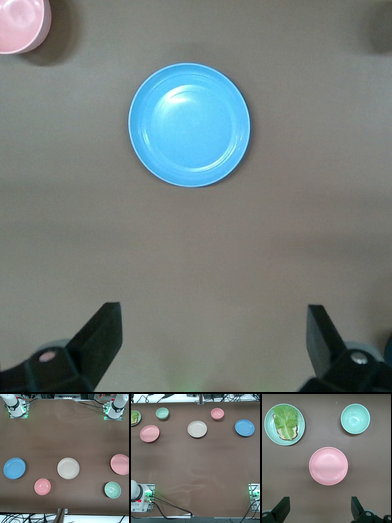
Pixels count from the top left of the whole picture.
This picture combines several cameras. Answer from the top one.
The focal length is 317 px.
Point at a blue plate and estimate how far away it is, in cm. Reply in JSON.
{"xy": [189, 124], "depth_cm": 53.0}
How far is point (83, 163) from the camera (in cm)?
55.3
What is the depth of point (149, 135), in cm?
53.1
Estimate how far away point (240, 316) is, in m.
0.62
